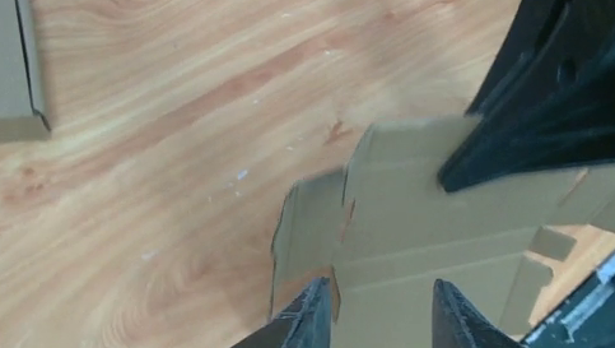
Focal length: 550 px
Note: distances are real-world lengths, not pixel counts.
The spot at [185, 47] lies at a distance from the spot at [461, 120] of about 24.9 centimeters.
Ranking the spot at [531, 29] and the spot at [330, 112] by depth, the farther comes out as the spot at [330, 112].
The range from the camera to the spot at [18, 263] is 33.9 centimeters.
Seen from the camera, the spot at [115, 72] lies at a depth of 38.5 centimeters.
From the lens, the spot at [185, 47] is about 40.0 centimeters away.
